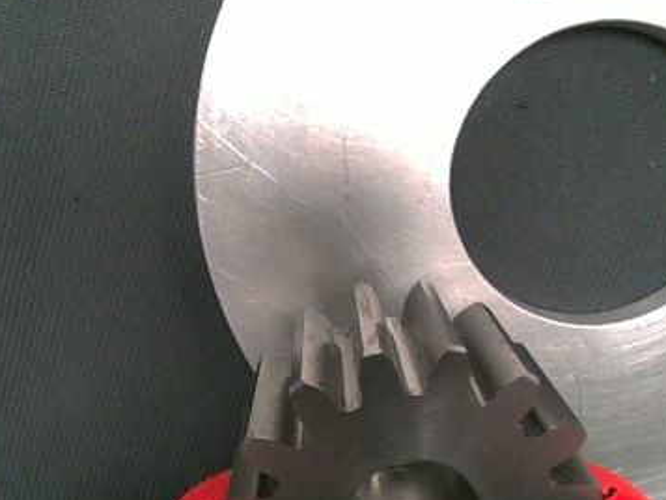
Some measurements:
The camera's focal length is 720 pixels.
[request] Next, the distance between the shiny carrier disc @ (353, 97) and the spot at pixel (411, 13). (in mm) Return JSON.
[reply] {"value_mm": 14}
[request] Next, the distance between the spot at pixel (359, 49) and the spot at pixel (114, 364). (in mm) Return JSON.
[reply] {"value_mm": 64}
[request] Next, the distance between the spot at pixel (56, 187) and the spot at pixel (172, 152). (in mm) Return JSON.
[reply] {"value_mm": 19}
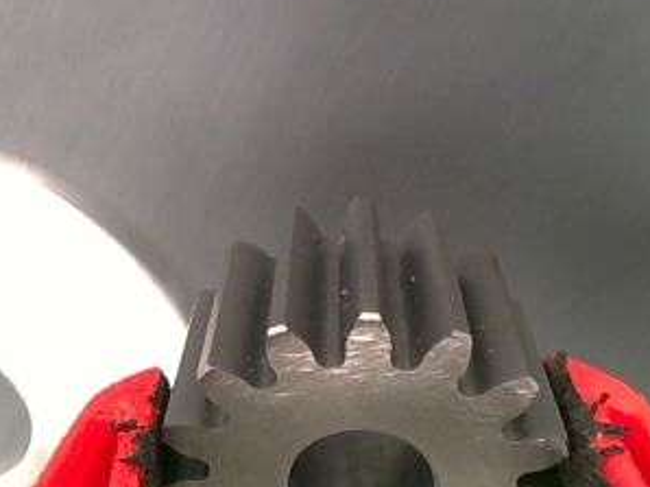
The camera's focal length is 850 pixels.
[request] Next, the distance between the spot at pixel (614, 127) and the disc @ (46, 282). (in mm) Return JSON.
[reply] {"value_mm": 110}
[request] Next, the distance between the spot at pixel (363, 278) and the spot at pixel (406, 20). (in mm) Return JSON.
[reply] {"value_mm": 72}
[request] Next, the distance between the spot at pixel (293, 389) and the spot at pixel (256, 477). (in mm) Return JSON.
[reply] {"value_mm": 12}
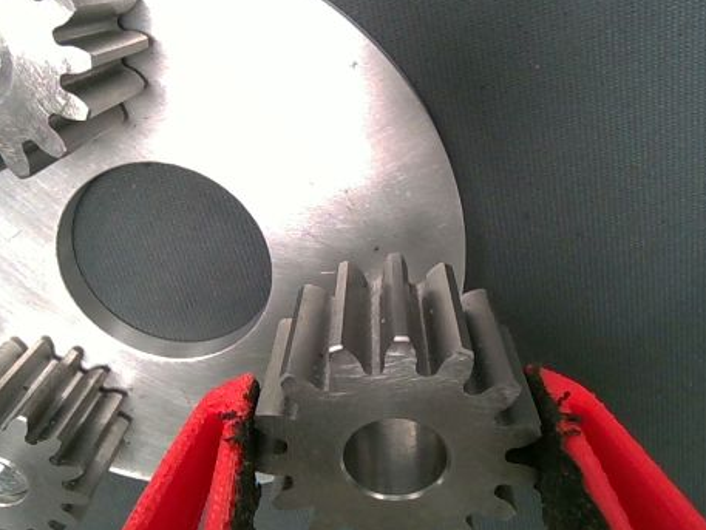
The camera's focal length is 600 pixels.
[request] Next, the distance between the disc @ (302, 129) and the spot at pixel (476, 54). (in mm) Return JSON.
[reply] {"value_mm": 34}
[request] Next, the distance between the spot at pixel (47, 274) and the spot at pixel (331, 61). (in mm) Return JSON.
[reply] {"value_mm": 75}
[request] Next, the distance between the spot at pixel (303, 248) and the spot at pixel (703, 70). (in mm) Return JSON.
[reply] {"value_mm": 80}
